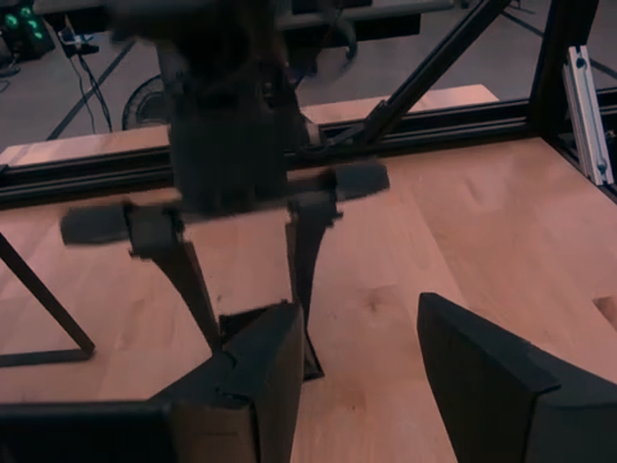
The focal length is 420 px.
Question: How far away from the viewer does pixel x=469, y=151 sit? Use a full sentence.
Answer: Pixel x=469, y=151 is at a depth of 493mm.

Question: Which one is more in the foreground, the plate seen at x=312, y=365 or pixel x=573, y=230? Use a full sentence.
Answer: Of the plate seen at x=312, y=365 and pixel x=573, y=230, the shallower in depth is the plate seen at x=312, y=365.

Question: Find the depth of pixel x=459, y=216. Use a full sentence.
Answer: By my estimate, pixel x=459, y=216 is 403mm from the camera.

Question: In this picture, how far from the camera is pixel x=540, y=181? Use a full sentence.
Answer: Looking through the camera, pixel x=540, y=181 is about 433mm away.

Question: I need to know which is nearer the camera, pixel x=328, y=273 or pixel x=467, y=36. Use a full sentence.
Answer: Between pixel x=467, y=36 and pixel x=328, y=273, the nearer to the camera turns out to be pixel x=328, y=273.

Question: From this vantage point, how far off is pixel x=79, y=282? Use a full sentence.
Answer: Along the camera's viewing axis, pixel x=79, y=282 is 390mm out.

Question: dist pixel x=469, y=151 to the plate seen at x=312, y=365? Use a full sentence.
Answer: The distance of pixel x=469, y=151 from the plate seen at x=312, y=365 is about 335mm.

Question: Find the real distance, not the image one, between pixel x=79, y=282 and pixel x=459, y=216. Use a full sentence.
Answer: The straight-line distance between pixel x=79, y=282 and pixel x=459, y=216 is 366mm.

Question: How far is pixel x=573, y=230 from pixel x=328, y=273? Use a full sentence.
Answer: The segment joining pixel x=573, y=230 and pixel x=328, y=273 has a length of 227mm.

